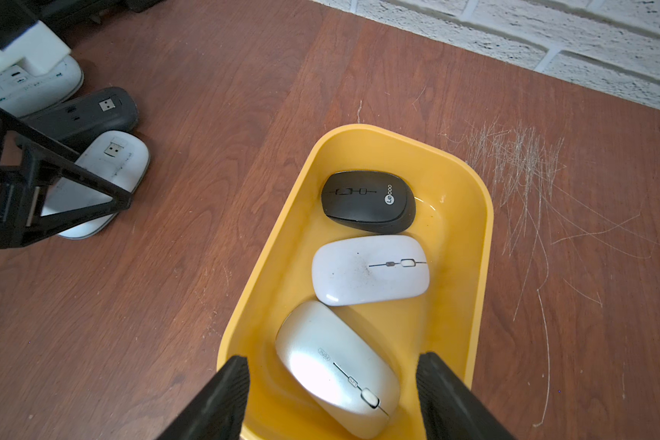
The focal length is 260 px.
**Question:** If the camera pans right, does the shallow yellow plastic storage box located at (434, 320) leave the frame earlier or later than whatever is at the centre right now? Format: JSON
**Answer:** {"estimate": "later"}

**Question:** Reading the image from its top edge downward, does the white mouse located at (323, 352) come before the black mouse located at (368, 202)? Format: JSON
**Answer:** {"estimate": "no"}

**Question:** If this photo were rotated a quarter turn clockwise, which part would the shallow yellow plastic storage box located at (434, 320) end up in, bottom or top? Format: JSON
**Answer:** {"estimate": "bottom"}

